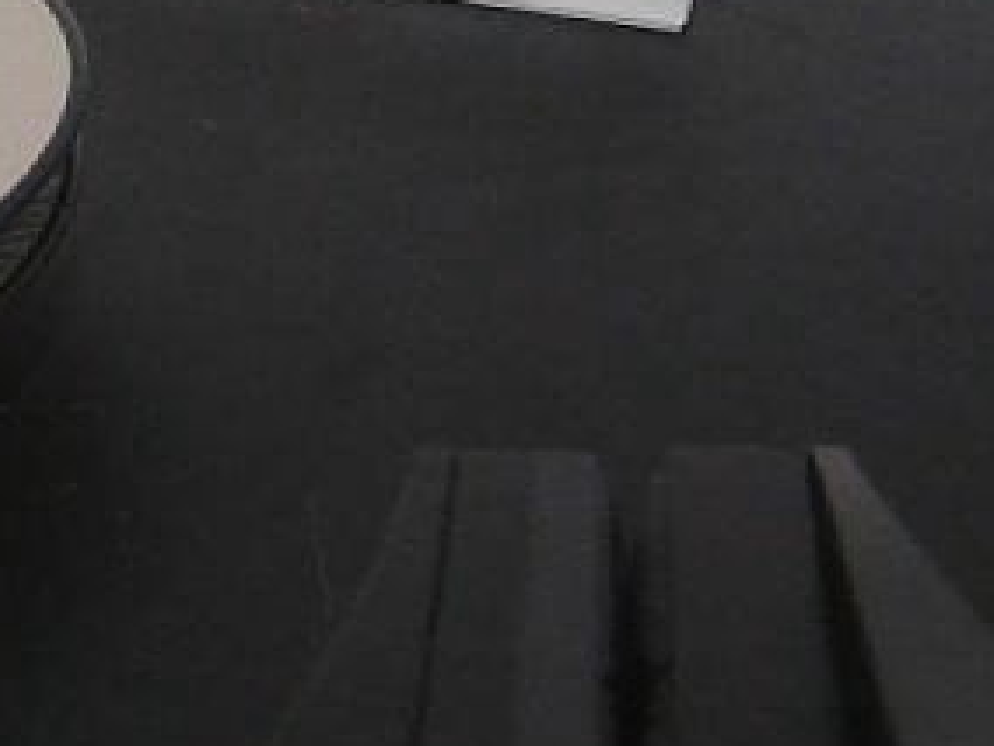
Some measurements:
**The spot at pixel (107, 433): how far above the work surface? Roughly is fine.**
0 centimeters

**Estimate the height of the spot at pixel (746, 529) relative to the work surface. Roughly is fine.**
25 centimeters

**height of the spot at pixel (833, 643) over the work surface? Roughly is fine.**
26 centimeters

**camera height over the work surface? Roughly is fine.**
33 centimeters

